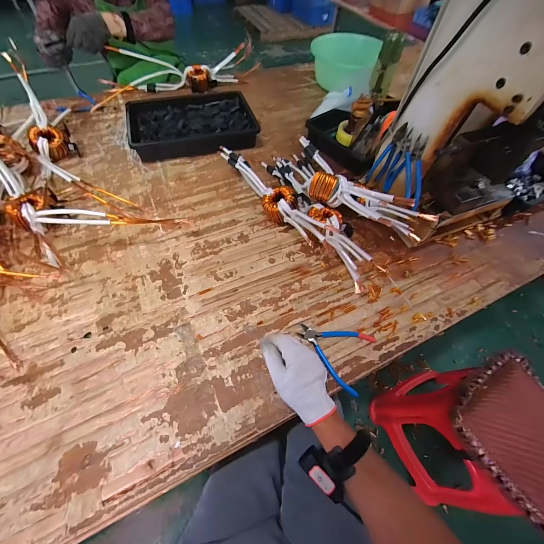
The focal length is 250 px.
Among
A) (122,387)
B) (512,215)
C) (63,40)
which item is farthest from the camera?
(63,40)

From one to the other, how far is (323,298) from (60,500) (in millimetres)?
516

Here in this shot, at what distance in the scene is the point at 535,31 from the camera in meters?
0.336

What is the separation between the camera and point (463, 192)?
1.845 feet

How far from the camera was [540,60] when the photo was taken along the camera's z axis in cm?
33.8

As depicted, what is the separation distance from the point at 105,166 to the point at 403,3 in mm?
2262

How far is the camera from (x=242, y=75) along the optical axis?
1.036 meters

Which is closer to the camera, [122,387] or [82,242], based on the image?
[122,387]

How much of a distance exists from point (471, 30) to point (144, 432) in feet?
2.696

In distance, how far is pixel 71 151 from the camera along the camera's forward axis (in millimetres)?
733

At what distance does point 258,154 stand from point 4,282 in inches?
27.24

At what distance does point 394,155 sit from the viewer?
619mm

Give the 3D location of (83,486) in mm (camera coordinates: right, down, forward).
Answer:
(-269, 307, 358)

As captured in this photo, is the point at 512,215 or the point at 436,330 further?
the point at 512,215

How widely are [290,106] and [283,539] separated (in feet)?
3.905

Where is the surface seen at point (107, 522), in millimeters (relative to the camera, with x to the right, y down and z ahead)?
(-226, 342, 343)

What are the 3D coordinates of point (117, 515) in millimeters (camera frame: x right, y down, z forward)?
(-213, 337, 347)

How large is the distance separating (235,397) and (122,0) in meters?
1.430

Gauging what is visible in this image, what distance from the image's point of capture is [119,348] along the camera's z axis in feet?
1.511

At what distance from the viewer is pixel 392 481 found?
1.111ft

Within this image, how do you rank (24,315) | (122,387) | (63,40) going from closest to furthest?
(122,387), (24,315), (63,40)

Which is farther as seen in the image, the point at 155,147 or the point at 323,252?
the point at 155,147

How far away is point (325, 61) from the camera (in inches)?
40.32
